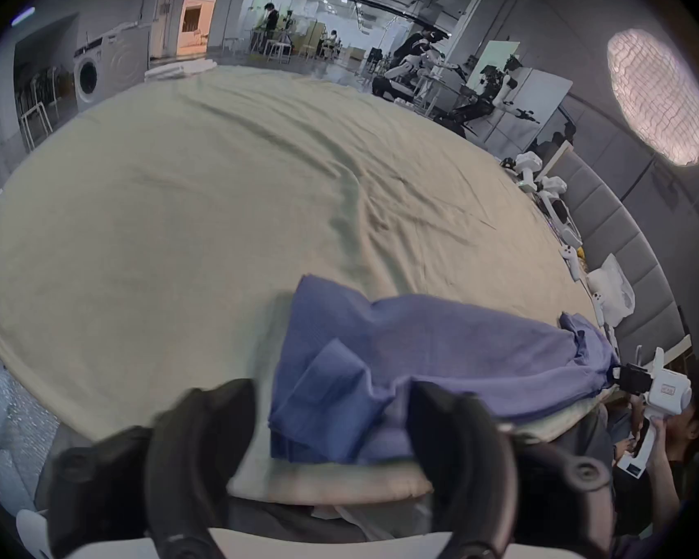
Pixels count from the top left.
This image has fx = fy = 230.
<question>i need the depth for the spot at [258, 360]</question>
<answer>14.1 cm.</answer>
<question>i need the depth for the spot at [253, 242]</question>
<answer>18.8 cm.</answer>
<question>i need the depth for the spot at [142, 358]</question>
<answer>10.8 cm.</answer>
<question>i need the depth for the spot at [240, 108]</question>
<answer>33.8 cm.</answer>
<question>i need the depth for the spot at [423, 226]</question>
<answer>28.7 cm.</answer>
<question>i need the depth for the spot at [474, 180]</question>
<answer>51.6 cm.</answer>
